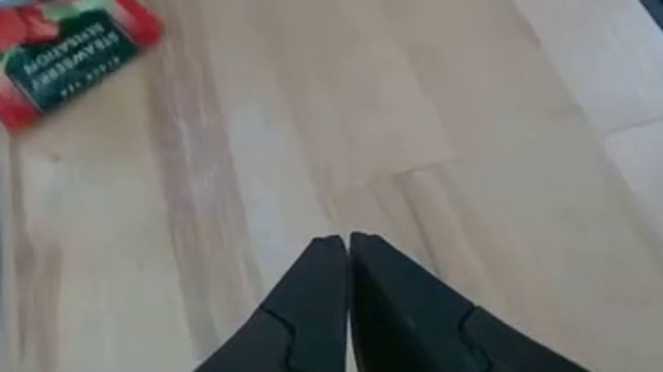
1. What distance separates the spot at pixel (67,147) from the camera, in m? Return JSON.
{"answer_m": 0.191}
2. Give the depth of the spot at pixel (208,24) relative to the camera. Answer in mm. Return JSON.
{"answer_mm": 215}
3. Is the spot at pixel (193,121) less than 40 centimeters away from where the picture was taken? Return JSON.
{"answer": true}
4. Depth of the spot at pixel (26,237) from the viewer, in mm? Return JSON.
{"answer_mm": 177}
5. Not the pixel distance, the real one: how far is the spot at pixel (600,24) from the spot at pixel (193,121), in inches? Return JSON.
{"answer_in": 5.9}
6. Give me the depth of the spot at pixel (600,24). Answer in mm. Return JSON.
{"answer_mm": 219}
